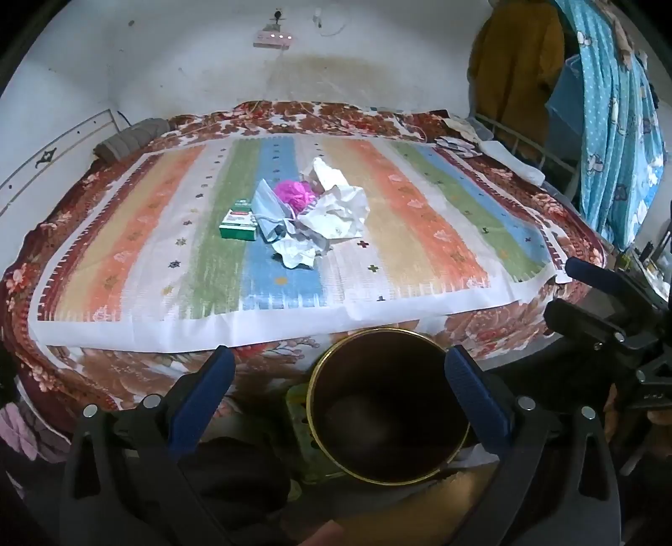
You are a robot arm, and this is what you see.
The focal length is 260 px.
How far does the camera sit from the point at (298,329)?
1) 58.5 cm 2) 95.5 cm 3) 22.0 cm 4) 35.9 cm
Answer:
4
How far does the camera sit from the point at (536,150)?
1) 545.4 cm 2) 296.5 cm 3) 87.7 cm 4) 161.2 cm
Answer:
3
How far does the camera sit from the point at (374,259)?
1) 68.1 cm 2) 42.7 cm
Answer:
2
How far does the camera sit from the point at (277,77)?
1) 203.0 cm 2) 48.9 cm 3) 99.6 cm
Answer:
3
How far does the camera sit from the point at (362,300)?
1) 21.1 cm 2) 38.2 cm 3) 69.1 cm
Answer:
2
